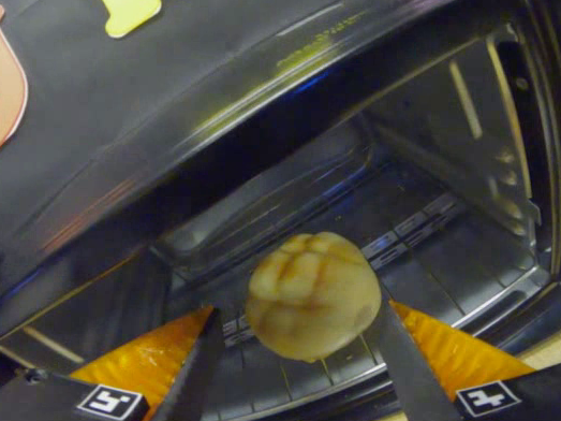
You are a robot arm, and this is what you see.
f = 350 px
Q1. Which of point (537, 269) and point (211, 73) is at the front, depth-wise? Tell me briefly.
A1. Point (537, 269), I think.

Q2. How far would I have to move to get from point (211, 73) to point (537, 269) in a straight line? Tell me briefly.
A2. Best guess: 578 millimetres.

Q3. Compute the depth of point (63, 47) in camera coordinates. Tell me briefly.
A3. About 479 millimetres from the camera.

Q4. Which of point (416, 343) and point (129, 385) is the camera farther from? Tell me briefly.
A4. It's point (416, 343).

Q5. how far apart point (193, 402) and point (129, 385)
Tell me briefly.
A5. Straight line: 23 millimetres.

